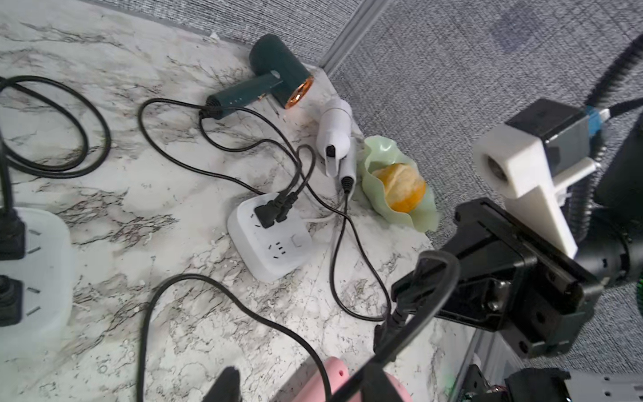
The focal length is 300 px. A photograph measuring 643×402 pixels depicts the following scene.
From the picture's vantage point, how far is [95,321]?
0.726ft

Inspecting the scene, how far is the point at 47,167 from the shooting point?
9.72 inches

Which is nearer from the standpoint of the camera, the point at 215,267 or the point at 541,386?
the point at 215,267

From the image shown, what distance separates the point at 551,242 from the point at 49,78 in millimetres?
457

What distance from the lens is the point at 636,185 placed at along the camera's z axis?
0.671ft

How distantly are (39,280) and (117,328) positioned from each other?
6.7 centimetres

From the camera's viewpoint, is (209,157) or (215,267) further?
(209,157)

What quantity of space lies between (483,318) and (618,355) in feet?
2.177

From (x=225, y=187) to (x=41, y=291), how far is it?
0.709 ft

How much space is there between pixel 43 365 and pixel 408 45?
0.828m

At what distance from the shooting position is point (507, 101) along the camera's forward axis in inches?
26.10

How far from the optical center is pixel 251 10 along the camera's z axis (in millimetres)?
594

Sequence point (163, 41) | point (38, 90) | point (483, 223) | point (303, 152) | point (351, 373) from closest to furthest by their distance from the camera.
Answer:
point (483, 223), point (38, 90), point (351, 373), point (163, 41), point (303, 152)

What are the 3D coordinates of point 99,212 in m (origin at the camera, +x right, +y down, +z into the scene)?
(-0.208, 0.010, 0.262)

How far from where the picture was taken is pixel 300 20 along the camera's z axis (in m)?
0.692

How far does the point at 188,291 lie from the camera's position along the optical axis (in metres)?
0.283

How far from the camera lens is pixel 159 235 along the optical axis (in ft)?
0.952

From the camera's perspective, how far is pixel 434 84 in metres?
0.731

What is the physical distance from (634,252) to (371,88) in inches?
26.86

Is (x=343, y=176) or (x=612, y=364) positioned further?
(x=612, y=364)

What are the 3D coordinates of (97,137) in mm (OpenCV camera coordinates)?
(-235, -62, 294)

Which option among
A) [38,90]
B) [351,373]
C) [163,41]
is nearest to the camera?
[38,90]

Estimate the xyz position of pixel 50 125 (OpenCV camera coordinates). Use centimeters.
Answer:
(-26.2, -6.8, 26.9)
